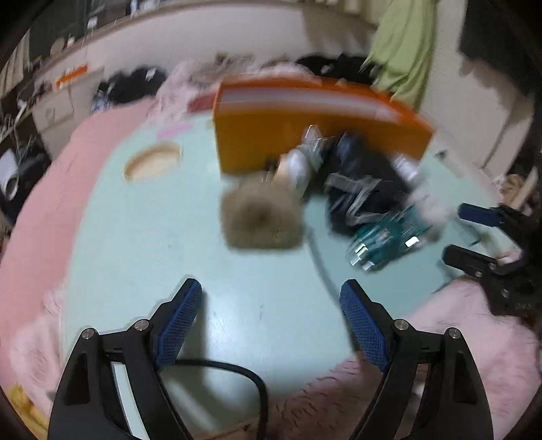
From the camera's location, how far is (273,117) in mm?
155

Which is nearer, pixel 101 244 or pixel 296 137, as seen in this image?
pixel 101 244

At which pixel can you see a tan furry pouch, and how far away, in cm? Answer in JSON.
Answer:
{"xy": [261, 217], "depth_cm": 13.1}

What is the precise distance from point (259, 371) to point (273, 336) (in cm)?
2.3

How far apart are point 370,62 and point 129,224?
1278 mm

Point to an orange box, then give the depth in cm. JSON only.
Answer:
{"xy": [257, 135], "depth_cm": 16.6}

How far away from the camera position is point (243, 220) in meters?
0.131

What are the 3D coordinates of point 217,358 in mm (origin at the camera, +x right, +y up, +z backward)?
(-30, -73, -98)

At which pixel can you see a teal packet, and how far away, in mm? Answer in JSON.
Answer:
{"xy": [386, 237], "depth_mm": 134}

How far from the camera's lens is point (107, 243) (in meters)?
0.128

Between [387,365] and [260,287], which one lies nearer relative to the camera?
[387,365]

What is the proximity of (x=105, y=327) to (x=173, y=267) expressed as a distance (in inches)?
2.62

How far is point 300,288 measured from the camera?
0.131m

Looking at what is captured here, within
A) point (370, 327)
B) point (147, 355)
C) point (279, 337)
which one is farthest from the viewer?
point (279, 337)

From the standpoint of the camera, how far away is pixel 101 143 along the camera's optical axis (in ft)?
1.583

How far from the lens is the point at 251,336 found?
4.28 inches

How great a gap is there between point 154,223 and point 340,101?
275 millimetres

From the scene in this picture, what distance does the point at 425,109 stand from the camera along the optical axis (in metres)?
0.694

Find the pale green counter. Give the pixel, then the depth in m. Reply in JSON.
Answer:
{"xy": [142, 237], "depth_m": 0.140}

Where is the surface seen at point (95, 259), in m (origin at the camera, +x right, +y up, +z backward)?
(-0.135, -0.024, -0.117)

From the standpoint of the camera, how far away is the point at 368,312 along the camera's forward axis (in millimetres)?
76
